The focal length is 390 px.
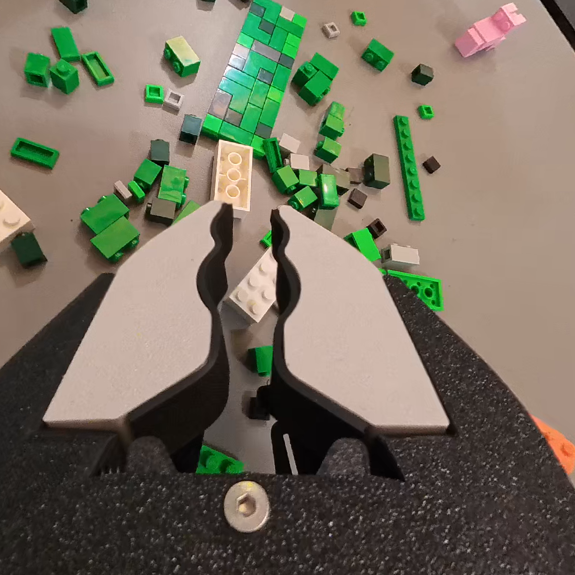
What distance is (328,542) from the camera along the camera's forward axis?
5.1 cm

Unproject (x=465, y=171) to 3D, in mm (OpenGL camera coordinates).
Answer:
(106, 73, -239)

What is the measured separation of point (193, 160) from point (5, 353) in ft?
0.347

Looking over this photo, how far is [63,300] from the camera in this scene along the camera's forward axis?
5.48 inches

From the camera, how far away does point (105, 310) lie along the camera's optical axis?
3.21 inches

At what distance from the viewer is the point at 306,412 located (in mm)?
73

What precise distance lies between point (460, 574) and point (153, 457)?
4.1 centimetres

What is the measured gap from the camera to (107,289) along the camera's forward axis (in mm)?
86

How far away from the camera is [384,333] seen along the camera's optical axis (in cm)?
8.3

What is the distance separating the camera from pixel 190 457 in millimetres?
147

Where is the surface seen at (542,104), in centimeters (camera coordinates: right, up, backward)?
(18.2, 13.5, -28.5)

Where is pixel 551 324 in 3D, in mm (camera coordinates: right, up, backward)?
(146, -18, -240)

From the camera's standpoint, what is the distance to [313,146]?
198mm

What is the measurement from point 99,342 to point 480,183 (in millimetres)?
239

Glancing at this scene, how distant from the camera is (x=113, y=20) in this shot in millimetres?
165
